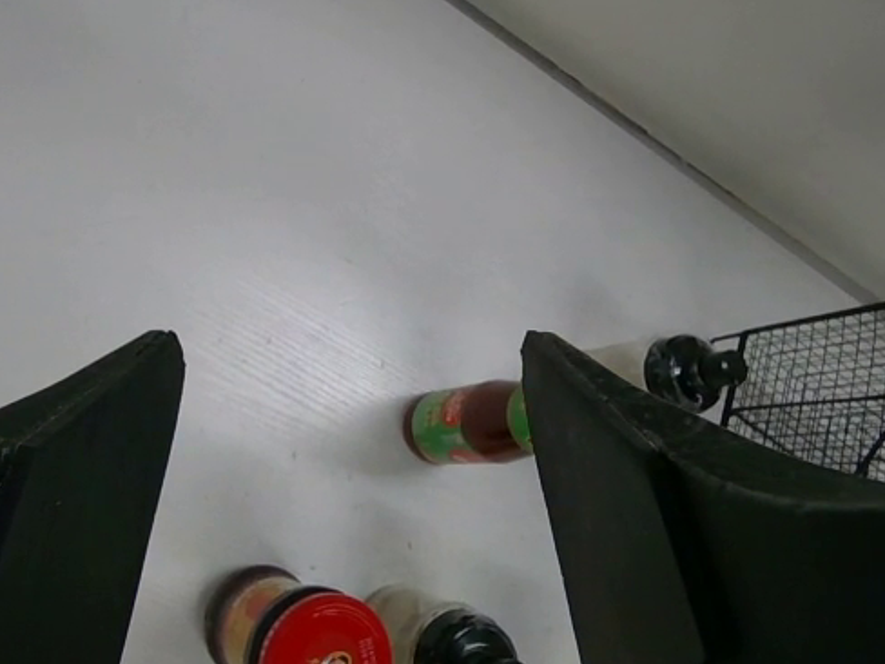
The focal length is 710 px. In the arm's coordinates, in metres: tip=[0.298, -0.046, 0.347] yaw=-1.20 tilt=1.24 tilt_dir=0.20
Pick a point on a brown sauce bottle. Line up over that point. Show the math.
Brown sauce bottle: at (476, 421)
Where the gripper would land: (137, 445)
Offset right in the image ≈ 0.186 m
Offset up in the image ≈ 0.012 m
Image right, in the arm's axes = (cos(yaw), sin(yaw)) = (cos(-1.20), sin(-1.20)) = (0.362, -0.932)
Image up, in the arm's axes = (-sin(yaw), cos(yaw)) = (0.932, 0.362)
Move = offset right × image right + offset up × image up = 0.186 × (0.362, -0.932) + 0.012 × (0.932, 0.362) = (0.079, -0.169) m
Target = tip + move = (0.298, -0.046) + (0.079, -0.169) = (0.377, -0.215) m
Length of the move = √(0.079² + (-0.169)²) = 0.187 m
Already lined up (within 0.02 m)? 0.187 ≥ 0.02, so no
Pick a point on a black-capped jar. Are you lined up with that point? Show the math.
Black-capped jar: at (468, 659)
Where the gripper would land: (137, 445)
Offset right in the image ≈ 0.165 m
Offset up in the image ≈ -0.114 m
Image right, in the arm's axes = (cos(yaw), sin(yaw)) = (cos(-1.20), sin(-1.20)) = (0.362, -0.932)
Image up, in the arm's axes = (-sin(yaw), cos(yaw)) = (0.932, 0.362)
Move = offset right × image right + offset up × image up = 0.165 × (0.362, -0.932) + (-0.114) × (0.932, 0.362) = (-0.047, -0.195) m
Target = tip + move = (0.298, -0.046) + (-0.047, -0.195) = (0.251, -0.241) m
Length of the move = √((-0.047)² + (-0.195)²) = 0.201 m
Lined up (within 0.02 m)? 0.201 ≥ 0.02, so no
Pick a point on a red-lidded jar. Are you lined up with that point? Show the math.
Red-lidded jar: at (314, 643)
Where the gripper would land: (137, 445)
Offset right in the image ≈ 0.070 m
Offset up in the image ≈ -0.095 m
Image right, in the arm's axes = (cos(yaw), sin(yaw)) = (cos(-1.20), sin(-1.20)) = (0.362, -0.932)
Image up, in the arm's axes = (-sin(yaw), cos(yaw)) = (0.932, 0.362)
Move = offset right × image right + offset up × image up = 0.070 × (0.362, -0.932) + (-0.095) × (0.932, 0.362) = (-0.063, -0.100) m
Target = tip + move = (0.298, -0.046) + (-0.063, -0.100) = (0.235, -0.146) m
Length of the move = √((-0.063)² + (-0.100)²) = 0.118 m
Lined up (within 0.02 m)? 0.118 ≥ 0.02, so no
